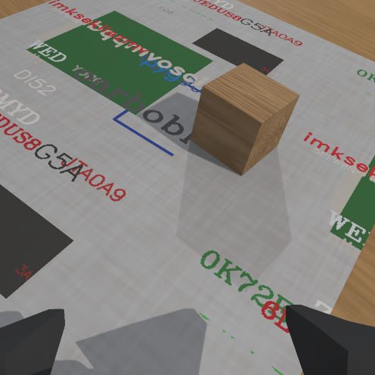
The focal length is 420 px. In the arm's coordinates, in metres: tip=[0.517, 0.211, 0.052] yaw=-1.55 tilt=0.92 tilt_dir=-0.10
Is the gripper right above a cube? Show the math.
Cube: pixel (242, 117)
Where the gripper would land if lowered vertically: (164, 344)
Gap right in the image ≈ 0.037 m
Gap up in the image ≈ 0.114 m
Image right, in the arm's axes = (cos(yaw), sin(yaw)) = (cos(-1.55), sin(-1.55)) = (0.021, -1.000)
Image up, in the arm's axes = (-sin(yaw), cos(yaw)) = (1.000, 0.021)
Move = gap right × image right + gap up × image up = 0.037 × (0.021, -1.000) + 0.114 × (1.000, 0.021) = (0.115, -0.035) m
Target = tip + move = (0.517, 0.211) + (0.115, -0.035) = (0.632, 0.176) m
Distance to move = √(0.115² + (-0.035)²) = 0.120 m
Lined up (within 0.02 m)? 0.120 ≥ 0.02, so no
